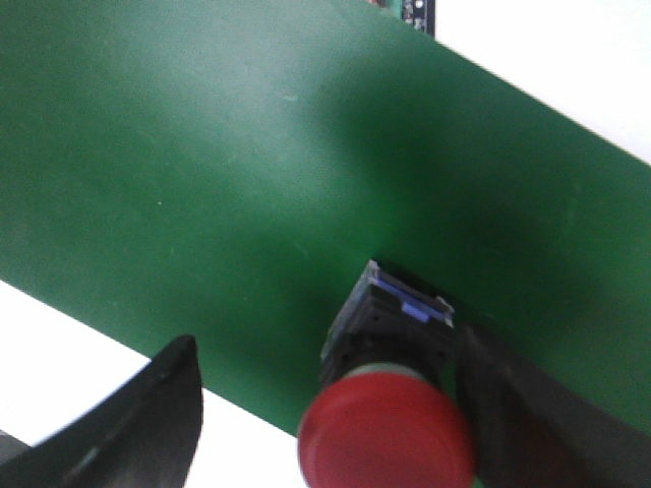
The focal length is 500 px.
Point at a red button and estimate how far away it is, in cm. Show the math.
Location: (380, 429)
Edge pixels: (299, 430), (469, 430)
Span in pixels = 469 - 299 = 170 px
Physical span: about 3.5 cm
Distance from the camera = focal length * physical span / span in pixels = 500 * 3.5 / 170 = 10.3 cm
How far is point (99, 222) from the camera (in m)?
0.181
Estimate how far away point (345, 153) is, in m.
0.165
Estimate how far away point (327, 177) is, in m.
0.167
